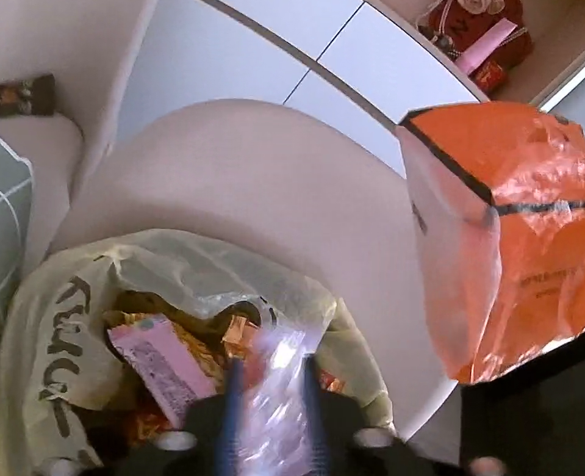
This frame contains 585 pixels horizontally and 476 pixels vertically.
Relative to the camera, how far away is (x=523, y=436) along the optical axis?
3.996 feet

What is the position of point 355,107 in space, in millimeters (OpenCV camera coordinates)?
(142, -291, 788)

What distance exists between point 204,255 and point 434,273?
132mm

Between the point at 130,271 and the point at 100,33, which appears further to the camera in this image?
the point at 100,33

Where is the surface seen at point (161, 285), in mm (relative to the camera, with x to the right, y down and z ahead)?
(-67, 23, 183)

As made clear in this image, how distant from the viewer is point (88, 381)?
131mm

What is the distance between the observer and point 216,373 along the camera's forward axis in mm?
181

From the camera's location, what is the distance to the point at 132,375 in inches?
6.40

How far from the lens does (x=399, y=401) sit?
0.325 meters

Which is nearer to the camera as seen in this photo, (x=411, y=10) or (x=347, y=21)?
(x=347, y=21)

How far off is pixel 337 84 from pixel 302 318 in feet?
2.207

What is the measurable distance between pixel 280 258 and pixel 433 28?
915 mm

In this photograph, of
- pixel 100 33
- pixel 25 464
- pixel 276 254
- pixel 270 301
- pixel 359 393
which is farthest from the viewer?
pixel 100 33

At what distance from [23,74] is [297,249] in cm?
80.8

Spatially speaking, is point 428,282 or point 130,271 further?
point 130,271

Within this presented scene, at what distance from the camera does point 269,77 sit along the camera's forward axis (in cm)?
79.3

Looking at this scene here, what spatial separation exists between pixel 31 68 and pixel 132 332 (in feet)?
2.660

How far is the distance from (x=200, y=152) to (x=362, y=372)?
0.185m

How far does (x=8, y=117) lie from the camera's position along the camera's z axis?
609 mm

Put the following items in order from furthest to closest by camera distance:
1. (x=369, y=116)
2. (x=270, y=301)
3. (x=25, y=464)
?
(x=369, y=116) > (x=270, y=301) > (x=25, y=464)

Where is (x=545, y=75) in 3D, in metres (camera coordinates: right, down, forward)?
(0.590, -0.394, 0.668)

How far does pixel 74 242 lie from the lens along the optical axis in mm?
218

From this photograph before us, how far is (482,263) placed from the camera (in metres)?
0.115
